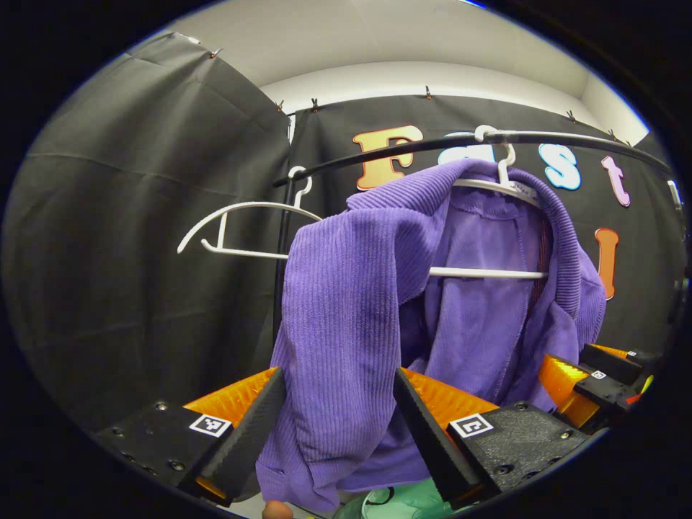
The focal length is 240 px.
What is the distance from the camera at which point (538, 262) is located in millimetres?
193

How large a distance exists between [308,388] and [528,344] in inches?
10.27

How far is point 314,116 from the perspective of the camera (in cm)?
90.3

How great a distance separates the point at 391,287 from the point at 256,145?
0.848m

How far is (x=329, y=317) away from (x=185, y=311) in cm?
49.8

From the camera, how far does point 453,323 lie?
19.4cm

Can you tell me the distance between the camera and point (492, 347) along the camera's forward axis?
0.216 meters

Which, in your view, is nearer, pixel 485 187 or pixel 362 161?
pixel 485 187

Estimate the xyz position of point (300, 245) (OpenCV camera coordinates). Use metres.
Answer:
(-0.032, -0.011, 0.160)

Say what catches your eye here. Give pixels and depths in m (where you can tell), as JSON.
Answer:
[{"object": "green hamper", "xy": [398, 501]}, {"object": "black rail", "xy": [430, 146], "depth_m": 0.249}, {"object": "purple ribbed jacket", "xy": [351, 303], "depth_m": 0.146}, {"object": "empty white hanger", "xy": [236, 231]}]

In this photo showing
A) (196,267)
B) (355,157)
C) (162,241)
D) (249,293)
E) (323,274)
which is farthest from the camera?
(249,293)

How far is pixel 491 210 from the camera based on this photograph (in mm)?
196

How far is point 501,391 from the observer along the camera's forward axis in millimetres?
221

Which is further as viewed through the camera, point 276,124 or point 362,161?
point 276,124

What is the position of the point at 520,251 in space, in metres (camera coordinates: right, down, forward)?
(0.195, -0.011, 0.204)

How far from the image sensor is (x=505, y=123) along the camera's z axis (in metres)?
0.609

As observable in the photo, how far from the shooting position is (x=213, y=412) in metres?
0.068

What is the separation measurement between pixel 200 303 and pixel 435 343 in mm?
550
